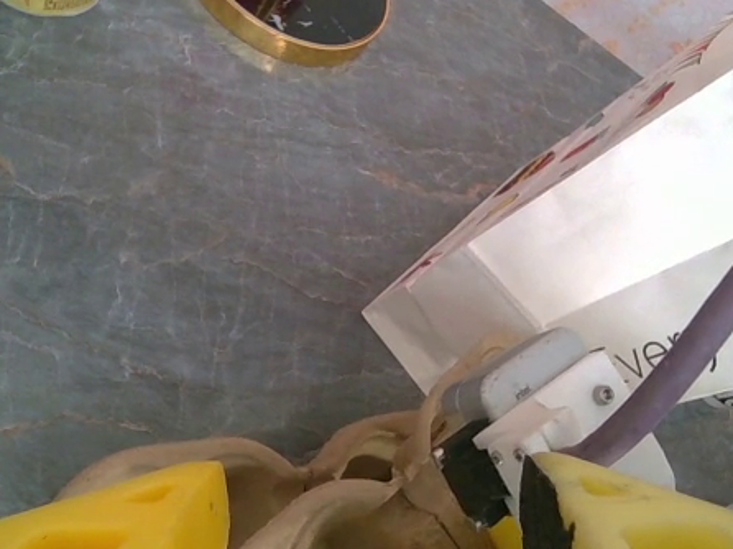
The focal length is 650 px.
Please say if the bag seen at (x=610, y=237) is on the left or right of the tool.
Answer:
I'd say right.
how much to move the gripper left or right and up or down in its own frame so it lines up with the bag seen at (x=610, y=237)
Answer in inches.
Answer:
Move 3.5 inches to the right and 1.1 inches down.
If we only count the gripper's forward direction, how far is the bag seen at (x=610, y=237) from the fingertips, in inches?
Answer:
Estimated 5.9 inches.
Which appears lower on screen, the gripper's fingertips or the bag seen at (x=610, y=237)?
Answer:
The gripper's fingertips are lower in the camera image.
